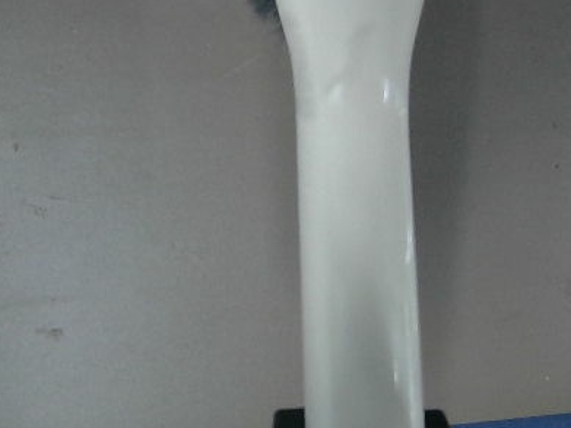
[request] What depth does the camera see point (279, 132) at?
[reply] 24.9 cm.
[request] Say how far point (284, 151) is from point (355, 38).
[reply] 11.6 cm.
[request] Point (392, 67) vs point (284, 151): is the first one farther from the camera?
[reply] No.
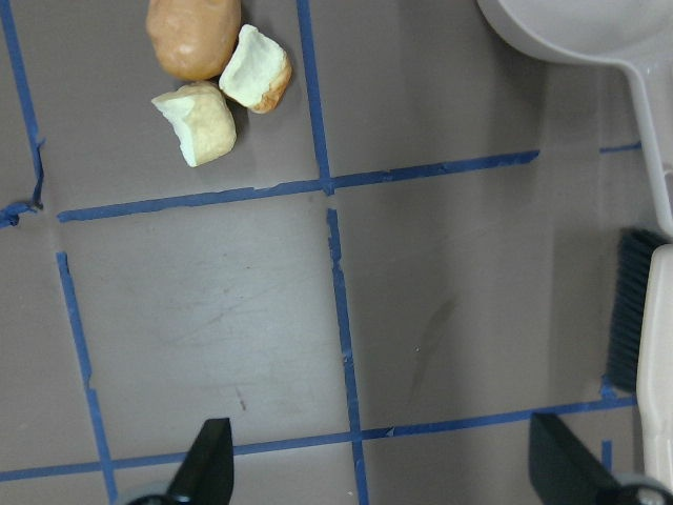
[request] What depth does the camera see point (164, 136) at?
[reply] 41.1 cm.
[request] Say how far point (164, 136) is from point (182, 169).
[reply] 3.1 cm.
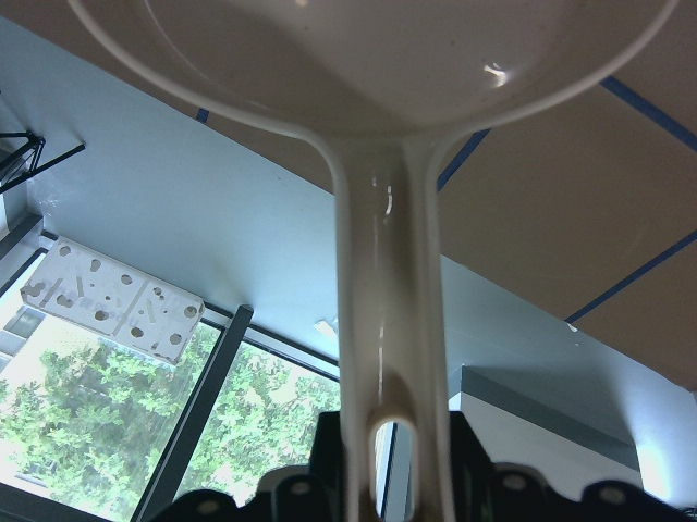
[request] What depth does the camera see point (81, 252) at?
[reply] 203.1 cm.
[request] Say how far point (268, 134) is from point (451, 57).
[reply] 32.4 cm.
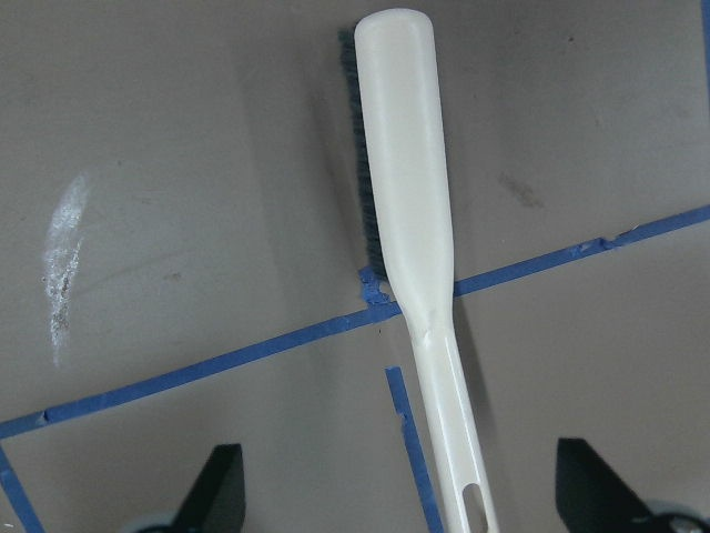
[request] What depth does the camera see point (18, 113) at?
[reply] 26.5 cm.
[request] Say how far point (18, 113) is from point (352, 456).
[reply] 27.6 cm.
